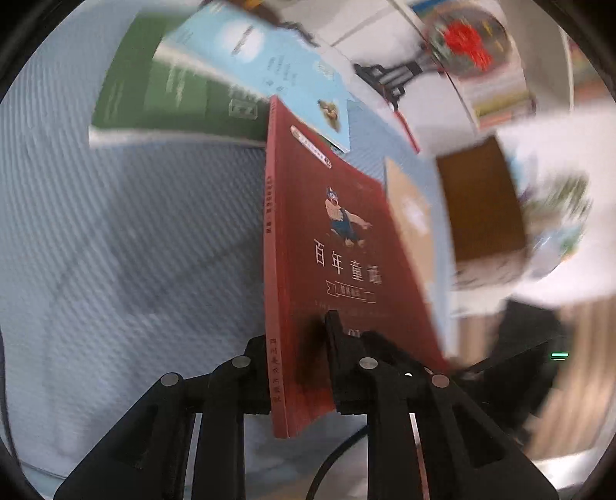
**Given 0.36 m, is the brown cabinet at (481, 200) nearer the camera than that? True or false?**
false

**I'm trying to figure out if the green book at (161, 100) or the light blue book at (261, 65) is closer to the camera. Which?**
the green book

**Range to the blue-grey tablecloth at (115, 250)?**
around 10.2 cm

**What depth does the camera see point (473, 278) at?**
around 88.4 cm

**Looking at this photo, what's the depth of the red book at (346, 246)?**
around 17.0 cm

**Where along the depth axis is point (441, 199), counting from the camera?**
around 54.9 cm

